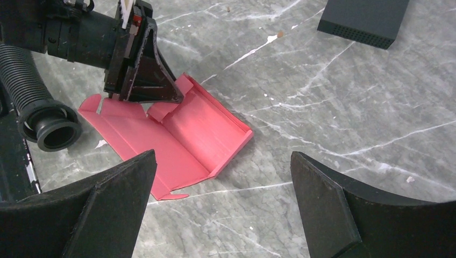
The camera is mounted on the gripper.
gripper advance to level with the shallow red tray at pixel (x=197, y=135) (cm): 13
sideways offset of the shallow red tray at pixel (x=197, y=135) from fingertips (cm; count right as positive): -5
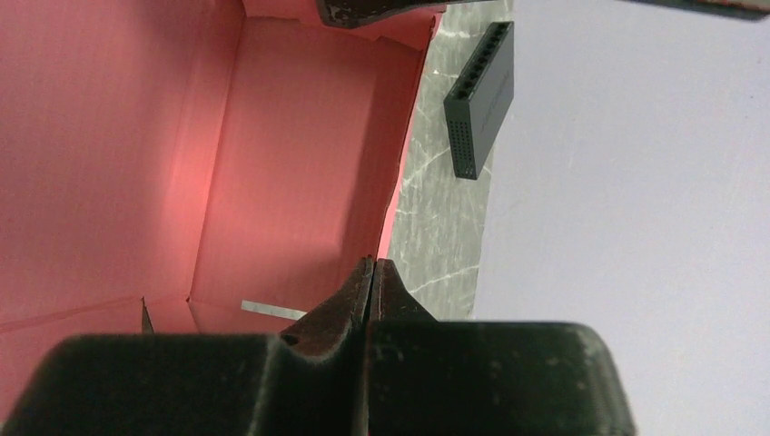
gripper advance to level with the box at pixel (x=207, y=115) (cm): 5
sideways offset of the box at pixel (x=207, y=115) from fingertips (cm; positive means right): -7
